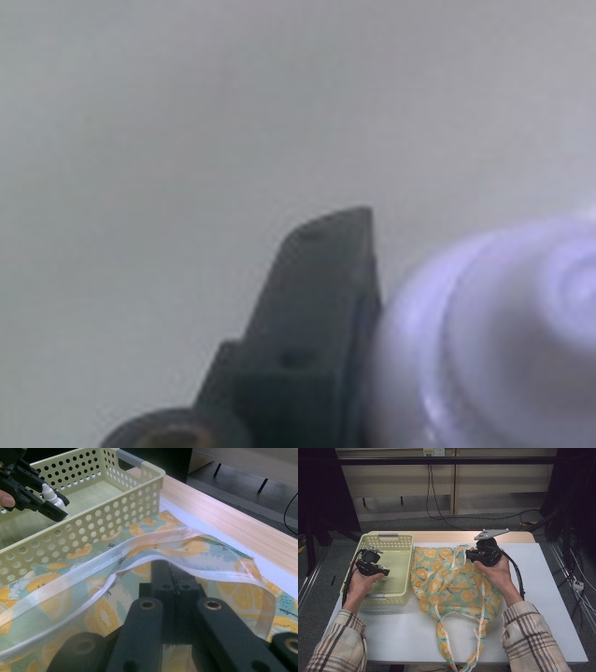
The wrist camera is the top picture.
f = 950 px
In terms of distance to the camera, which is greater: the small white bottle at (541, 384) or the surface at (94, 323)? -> the surface at (94, 323)
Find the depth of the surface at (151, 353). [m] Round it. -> about 0.15 m
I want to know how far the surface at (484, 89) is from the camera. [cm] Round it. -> about 15 cm
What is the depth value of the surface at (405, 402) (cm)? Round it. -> about 8 cm
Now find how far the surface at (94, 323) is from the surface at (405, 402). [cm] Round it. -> about 8 cm
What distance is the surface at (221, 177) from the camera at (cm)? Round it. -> about 15 cm
